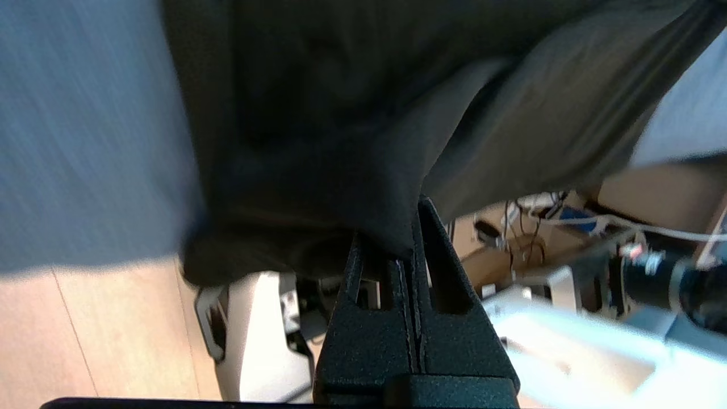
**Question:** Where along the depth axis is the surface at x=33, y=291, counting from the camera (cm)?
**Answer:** 68.5 centimeters, roughly.

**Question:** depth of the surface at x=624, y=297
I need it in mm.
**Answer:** I'd say 546 millimeters.

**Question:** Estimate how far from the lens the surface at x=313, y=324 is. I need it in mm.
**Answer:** 786 millimeters from the camera.

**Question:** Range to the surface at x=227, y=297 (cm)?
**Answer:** 62.7 centimeters.

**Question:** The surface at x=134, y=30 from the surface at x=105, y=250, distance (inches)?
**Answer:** Straight line: 4.8 inches.

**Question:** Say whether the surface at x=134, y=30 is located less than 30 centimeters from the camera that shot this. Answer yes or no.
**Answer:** yes

